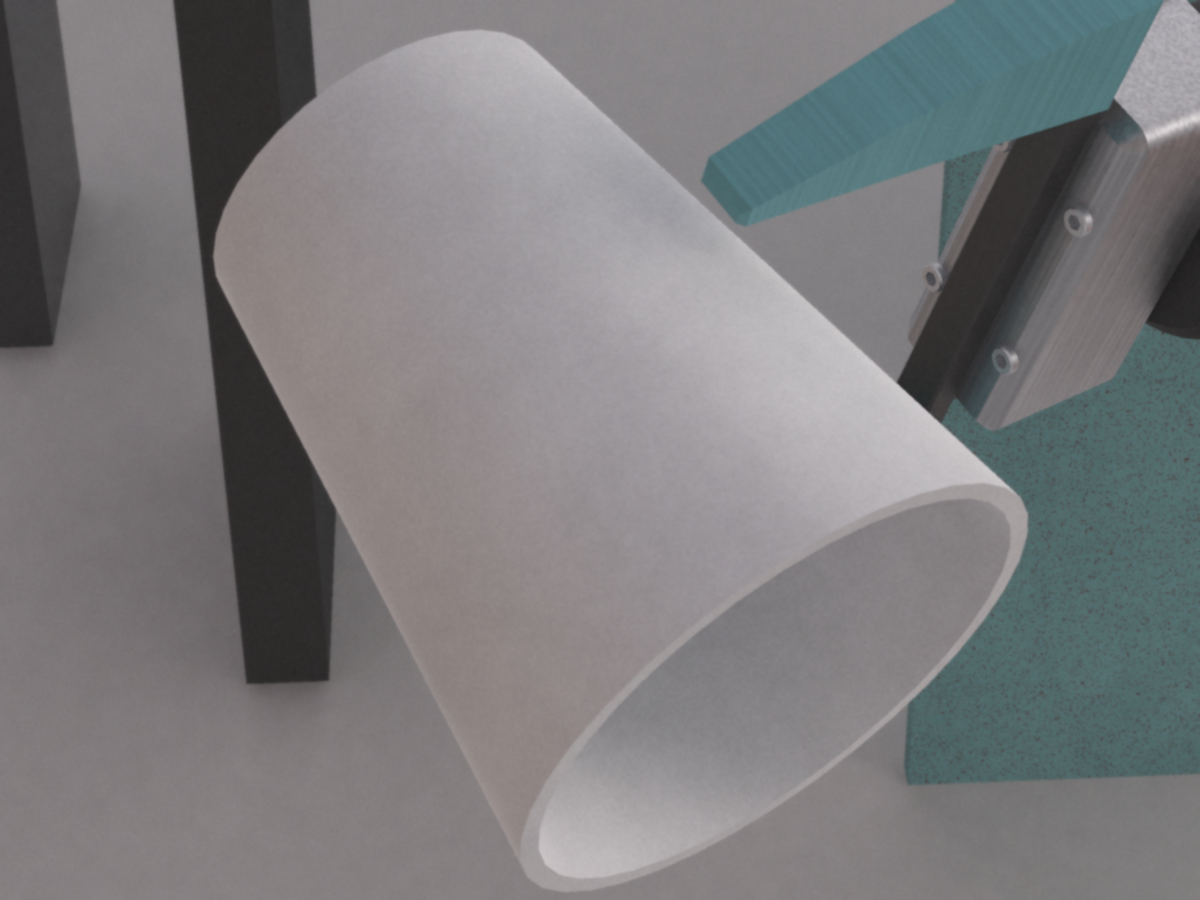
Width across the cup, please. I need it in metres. 0.072 m
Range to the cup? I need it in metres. 0.394 m
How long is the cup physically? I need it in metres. 0.124 m
